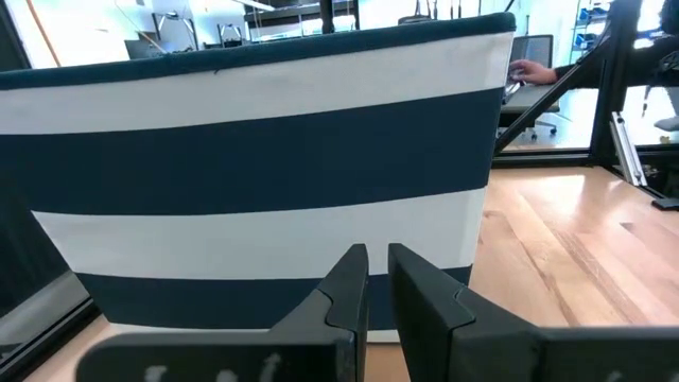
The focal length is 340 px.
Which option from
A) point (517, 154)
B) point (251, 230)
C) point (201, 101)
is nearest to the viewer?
point (201, 101)

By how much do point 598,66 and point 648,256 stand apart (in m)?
0.40

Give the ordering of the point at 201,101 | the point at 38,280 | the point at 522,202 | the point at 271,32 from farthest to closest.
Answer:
1. the point at 271,32
2. the point at 38,280
3. the point at 522,202
4. the point at 201,101

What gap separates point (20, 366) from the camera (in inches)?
12.51

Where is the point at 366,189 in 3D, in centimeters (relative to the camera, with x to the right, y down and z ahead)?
(1.6, -0.4, 23.3)

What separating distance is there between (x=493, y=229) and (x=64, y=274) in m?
2.26

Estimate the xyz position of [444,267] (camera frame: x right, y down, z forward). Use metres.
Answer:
(0.079, 0.057, 0.267)

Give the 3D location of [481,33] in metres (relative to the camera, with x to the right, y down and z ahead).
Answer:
(0.079, -0.092, 0.193)

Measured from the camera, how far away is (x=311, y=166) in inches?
8.81

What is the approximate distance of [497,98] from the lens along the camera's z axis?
210 millimetres

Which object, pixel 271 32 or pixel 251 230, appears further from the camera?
pixel 271 32

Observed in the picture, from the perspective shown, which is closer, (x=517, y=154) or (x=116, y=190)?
(x=116, y=190)

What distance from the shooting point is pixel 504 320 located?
6.0cm

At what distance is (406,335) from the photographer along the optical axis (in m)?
0.08

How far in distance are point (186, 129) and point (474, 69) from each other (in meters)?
0.18

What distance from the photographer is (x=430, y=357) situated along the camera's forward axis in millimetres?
70

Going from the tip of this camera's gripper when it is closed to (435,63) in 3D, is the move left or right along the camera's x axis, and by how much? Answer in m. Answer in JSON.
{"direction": "right", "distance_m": 0.043}

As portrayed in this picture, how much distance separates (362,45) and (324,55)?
0.071 ft

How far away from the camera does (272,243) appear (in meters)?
0.26

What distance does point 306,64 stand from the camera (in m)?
0.19

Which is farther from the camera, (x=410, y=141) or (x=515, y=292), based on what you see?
(x=515, y=292)

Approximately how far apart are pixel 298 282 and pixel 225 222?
7.7 cm

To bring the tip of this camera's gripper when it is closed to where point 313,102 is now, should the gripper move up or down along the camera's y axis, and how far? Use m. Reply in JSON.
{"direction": "up", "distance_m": 0.073}

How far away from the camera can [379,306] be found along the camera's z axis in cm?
29.0

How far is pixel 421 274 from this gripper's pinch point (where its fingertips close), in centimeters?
2.9

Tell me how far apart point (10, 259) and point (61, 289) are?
29.2cm

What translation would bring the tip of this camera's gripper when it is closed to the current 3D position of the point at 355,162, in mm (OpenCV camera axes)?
(-1, -40, 113)
